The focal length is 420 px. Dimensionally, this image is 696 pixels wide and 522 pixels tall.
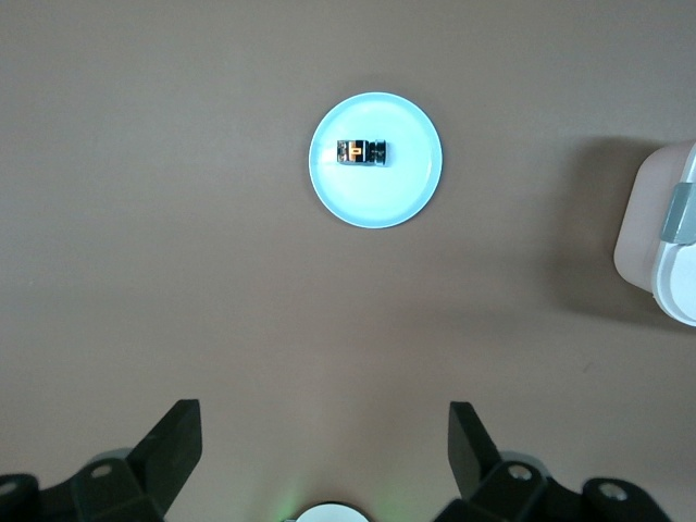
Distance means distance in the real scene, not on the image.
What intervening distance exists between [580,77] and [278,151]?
427mm

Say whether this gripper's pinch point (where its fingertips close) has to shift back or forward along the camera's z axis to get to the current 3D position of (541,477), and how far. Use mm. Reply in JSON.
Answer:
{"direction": "back", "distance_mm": 60}

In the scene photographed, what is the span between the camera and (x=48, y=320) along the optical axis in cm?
67.6

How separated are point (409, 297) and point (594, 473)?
16.58 inches

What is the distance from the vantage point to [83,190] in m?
0.634

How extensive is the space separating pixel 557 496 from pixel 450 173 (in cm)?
54.1

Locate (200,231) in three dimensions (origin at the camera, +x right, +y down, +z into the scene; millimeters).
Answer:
(-228, -52, 636)

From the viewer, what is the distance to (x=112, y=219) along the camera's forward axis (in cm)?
64.0

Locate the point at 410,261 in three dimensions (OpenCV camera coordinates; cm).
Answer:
(8.8, -0.6, 62.7)

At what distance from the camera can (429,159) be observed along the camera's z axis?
589 millimetres

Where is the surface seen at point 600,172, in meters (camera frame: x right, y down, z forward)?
(0.351, -0.131, 0.589)

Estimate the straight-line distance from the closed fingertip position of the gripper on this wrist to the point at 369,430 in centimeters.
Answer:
55.7

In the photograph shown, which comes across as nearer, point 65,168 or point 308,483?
point 65,168

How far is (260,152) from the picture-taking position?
61.0 cm

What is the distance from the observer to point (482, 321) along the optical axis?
25.12 inches

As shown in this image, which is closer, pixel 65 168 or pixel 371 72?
pixel 371 72

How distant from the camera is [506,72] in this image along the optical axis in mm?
572

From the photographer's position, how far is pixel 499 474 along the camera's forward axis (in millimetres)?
106

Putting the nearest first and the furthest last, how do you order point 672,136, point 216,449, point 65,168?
point 672,136 → point 65,168 → point 216,449

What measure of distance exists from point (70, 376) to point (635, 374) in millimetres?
904

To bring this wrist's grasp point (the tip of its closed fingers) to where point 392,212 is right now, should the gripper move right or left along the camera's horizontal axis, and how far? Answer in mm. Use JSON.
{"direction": "right", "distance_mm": 69}

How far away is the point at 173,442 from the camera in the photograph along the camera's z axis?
0.420 feet

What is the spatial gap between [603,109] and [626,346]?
1.147 feet

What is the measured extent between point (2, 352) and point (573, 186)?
3.060 ft

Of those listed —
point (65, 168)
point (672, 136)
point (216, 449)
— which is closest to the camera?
point (672, 136)

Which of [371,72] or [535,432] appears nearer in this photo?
[371,72]

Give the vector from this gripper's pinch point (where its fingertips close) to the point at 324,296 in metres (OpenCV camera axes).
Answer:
(-0.031, -0.015, 0.480)
